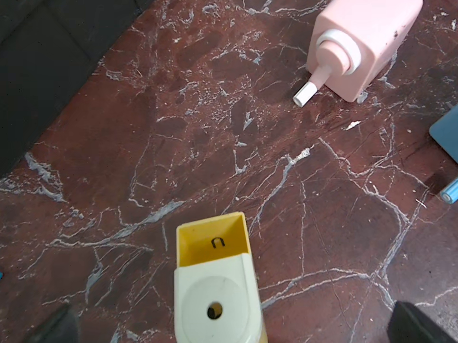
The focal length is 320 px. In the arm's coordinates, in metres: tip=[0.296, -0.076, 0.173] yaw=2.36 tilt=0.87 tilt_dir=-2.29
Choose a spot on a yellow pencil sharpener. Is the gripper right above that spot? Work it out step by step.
Yellow pencil sharpener: at (217, 285)
Going straight down, the gripper lands at: (245, 299)
Error right in the image ≈ -0.016 m
Error up in the image ≈ 0.006 m
Image right, in the arm's axes = (cos(yaw), sin(yaw)) = (cos(2.36), sin(2.36)) = (-0.710, 0.704)
Image up, in the arm's axes = (-sin(yaw), cos(yaw)) = (-0.704, -0.710)
Move = error right · image right + error up · image up = -0.016 · (-0.710, 0.704) + 0.006 · (-0.704, -0.710) = (0.007, -0.016) m
New position = tip + move = (0.296, -0.076) + (0.007, -0.016) = (0.303, -0.092) m
Distance to move = √(0.007² + (-0.016)²) = 0.017 m
Lined up (within 0.02 m)? 0.017 < 0.02, so yes
